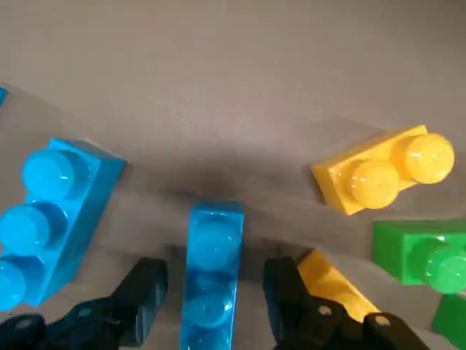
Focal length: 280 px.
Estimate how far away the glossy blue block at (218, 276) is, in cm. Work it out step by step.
Physical span ≈ 2.7 cm
Edge pixels: (185, 274), (237, 278)
Span in the image = √((237 − 185)² + (278 − 274)²) = 52 px
Distance = focal length × physical span ÷ span in the image = 280 × 2.7 ÷ 52 = 14.5 cm
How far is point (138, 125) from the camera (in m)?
0.194
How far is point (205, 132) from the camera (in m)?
0.195
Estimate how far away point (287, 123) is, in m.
0.196
